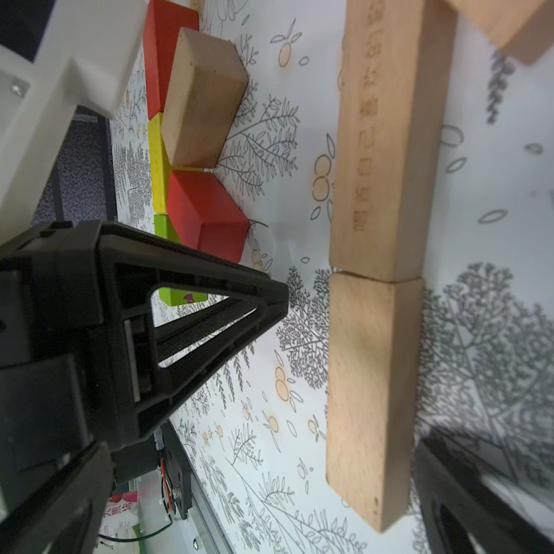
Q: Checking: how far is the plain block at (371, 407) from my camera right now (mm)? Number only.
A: 94
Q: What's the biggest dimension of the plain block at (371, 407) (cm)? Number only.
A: 7.5
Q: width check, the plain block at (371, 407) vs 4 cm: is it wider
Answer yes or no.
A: No
